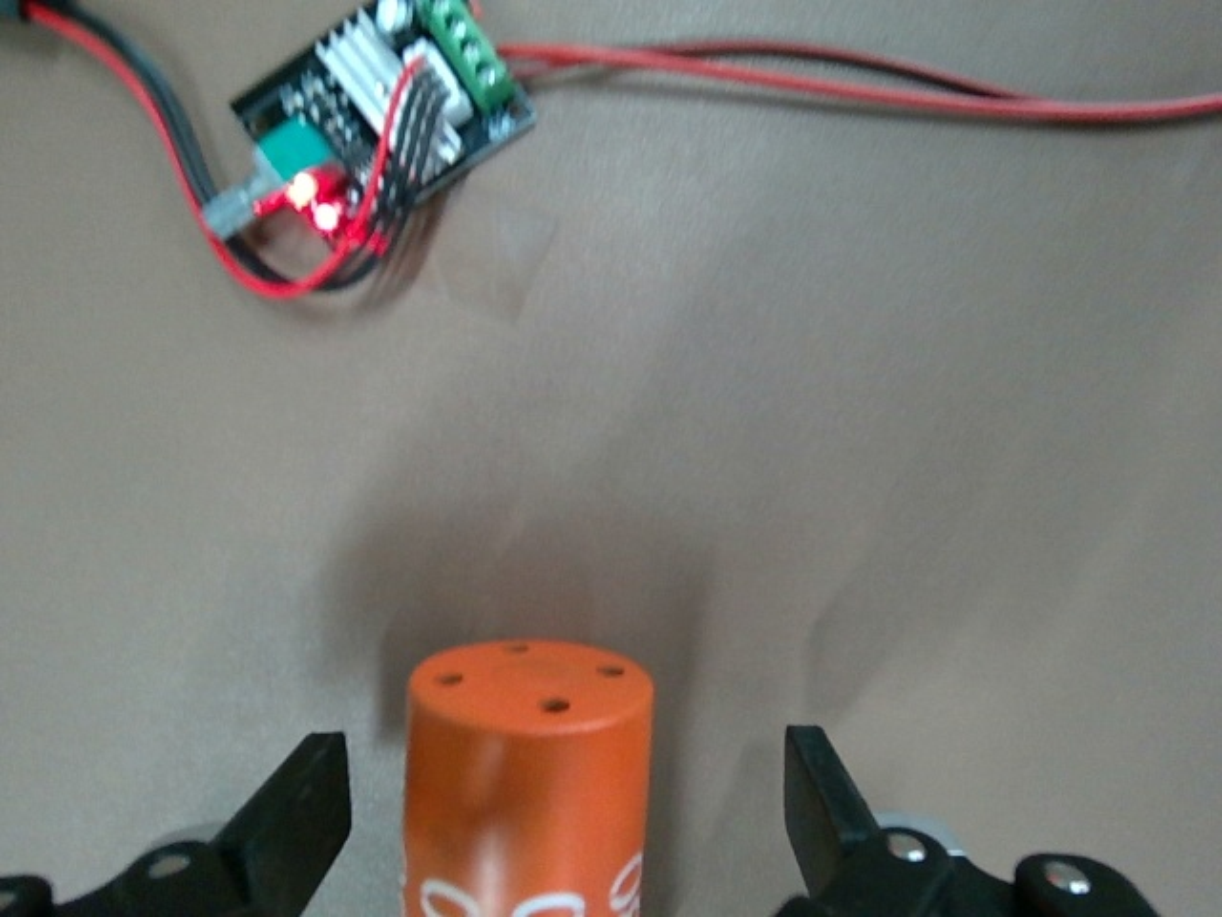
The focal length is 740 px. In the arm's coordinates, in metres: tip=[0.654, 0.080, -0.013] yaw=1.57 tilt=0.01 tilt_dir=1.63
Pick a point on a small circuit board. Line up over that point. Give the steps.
Small circuit board: pixel (371, 127)
Where the gripper would land: (570, 746)
Gap right in the image ≈ -0.034 m
Gap up in the image ≈ 0.130 m
Image right, in the arm's axes = (cos(yaw), sin(yaw)) = (cos(1.57), sin(1.57)) = (0.001, 1.000)
Image up, in the arm's axes = (-sin(yaw), cos(yaw)) = (-1.000, 0.001)
Move = gap right * image right + gap up * image up = -0.034 * (0.001, 1.000) + 0.130 * (-1.000, 0.001) = (-0.130, -0.034) m
Target = tip + move = (0.654, 0.080) + (-0.130, -0.034) = (0.524, 0.046) m
Length of the move = sqrt((-0.130)^2 + (-0.034)^2) = 0.134 m
Lined up before moving (within 0.02 m)? 0.134 >= 0.02, so no
